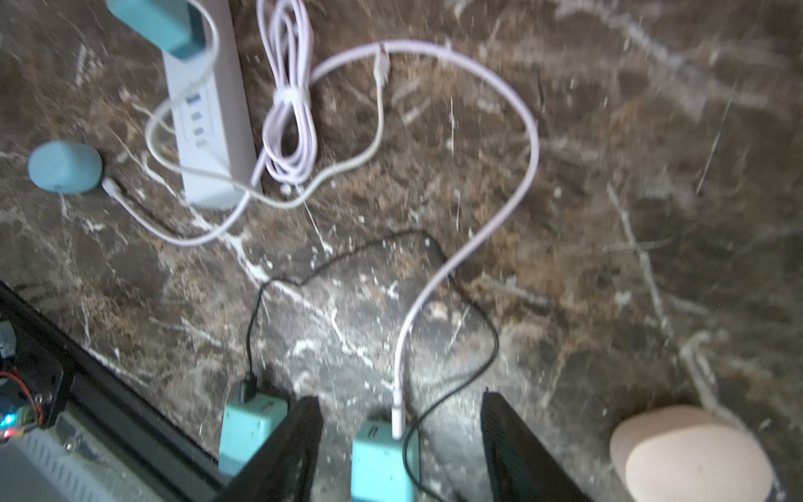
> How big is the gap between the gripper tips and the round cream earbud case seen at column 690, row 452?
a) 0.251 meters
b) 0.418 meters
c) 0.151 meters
c)
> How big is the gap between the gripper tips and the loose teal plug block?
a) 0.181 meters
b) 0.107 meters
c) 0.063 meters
b)
